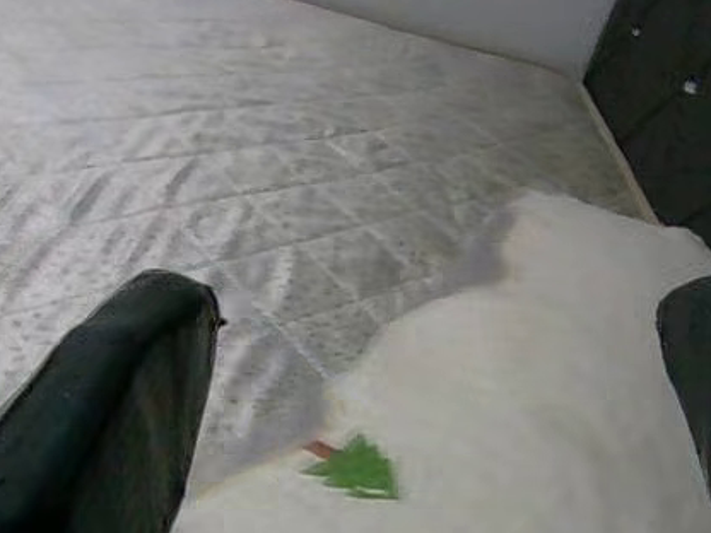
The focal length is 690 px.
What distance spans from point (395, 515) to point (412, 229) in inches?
19.38

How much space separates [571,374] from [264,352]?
0.275m

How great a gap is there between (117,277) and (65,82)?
0.377 m

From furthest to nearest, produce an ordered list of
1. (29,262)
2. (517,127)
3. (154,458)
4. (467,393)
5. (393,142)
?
(517,127) > (393,142) > (29,262) > (467,393) > (154,458)

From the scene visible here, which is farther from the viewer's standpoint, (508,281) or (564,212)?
(564,212)

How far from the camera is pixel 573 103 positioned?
1.248 metres

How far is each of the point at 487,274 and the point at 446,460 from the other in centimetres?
19.9

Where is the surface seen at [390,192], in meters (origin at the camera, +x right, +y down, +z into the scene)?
(0.044, -0.091, 0.854)

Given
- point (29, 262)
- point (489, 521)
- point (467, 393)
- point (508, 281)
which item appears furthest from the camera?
point (29, 262)

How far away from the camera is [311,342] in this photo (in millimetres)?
617

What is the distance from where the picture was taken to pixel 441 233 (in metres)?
0.809

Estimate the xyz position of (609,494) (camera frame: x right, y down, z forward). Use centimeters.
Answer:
(13.2, 11.9, 35.5)

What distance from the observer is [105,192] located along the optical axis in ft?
2.354

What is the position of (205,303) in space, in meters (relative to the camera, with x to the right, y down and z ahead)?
(-0.020, 0.005, 0.095)

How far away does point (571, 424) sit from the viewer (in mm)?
383

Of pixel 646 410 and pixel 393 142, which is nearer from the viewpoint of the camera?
pixel 646 410

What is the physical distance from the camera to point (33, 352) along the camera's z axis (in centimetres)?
53.9

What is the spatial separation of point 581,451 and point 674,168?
70.7 cm

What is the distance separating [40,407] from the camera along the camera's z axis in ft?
0.214

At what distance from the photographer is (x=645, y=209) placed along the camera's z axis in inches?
38.63

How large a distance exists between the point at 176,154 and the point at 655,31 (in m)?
0.784

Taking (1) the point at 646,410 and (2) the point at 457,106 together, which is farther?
(2) the point at 457,106

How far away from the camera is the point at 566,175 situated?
100.9cm
